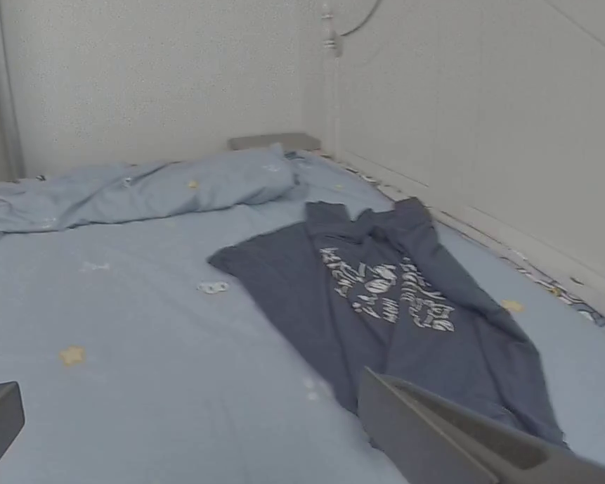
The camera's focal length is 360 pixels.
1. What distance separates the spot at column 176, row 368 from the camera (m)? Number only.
0.392
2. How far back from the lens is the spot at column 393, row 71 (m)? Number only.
0.967
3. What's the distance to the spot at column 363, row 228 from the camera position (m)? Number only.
0.702
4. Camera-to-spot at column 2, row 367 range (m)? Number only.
0.334
